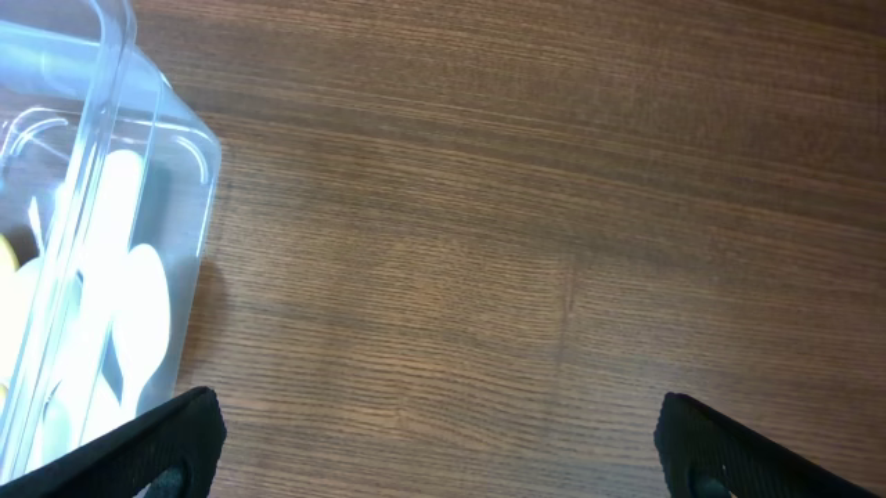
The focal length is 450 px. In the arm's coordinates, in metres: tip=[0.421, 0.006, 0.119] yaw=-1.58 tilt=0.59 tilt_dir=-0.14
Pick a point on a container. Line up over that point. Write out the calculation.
Container: pixel (93, 109)
Going straight down, the gripper lands at: (417, 359)
Gap right in the picture ~ -0.100 m
Gap up in the picture ~ 0.080 m
Picture right, in the arm's axes = (cos(yaw), sin(yaw)) = (cos(-1.58), sin(-1.58)) = (-0.009, -1.000)
Picture up, in the arm's axes = (-sin(yaw), cos(yaw)) = (1.000, -0.009)
Move = gap right * picture right + gap up * picture up = -0.100 * (-0.009, -1.000) + 0.080 * (1.000, -0.009) = (0.081, 0.099) m
New position = tip + move = (0.421, 0.006) + (0.081, 0.099) = (0.502, 0.105) m
Length of the move = sqrt(0.081**2 + 0.099**2) = 0.128 m
Lined up before the move (within 0.02 m)? 0.128 >= 0.02, so no
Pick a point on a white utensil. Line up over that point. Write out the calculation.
White utensil: pixel (143, 309)
Going straight down, the gripper lands at: (417, 359)
Gap right in the picture ~ -0.123 m
Gap up in the picture ~ 0.024 m
Picture right, in the arm's axes = (cos(yaw), sin(yaw)) = (cos(-1.58), sin(-1.58)) = (-0.009, -1.000)
Picture up, in the arm's axes = (-sin(yaw), cos(yaw)) = (1.000, -0.009)
Move = gap right * picture right + gap up * picture up = -0.123 * (-0.009, -1.000) + 0.024 * (1.000, -0.009) = (0.025, 0.123) m
New position = tip + move = (0.421, 0.006) + (0.025, 0.123) = (0.446, 0.129) m
Length of the move = sqrt(0.025**2 + 0.123**2) = 0.126 m
Lined up before the move (within 0.02 m)? 0.126 >= 0.02, so no
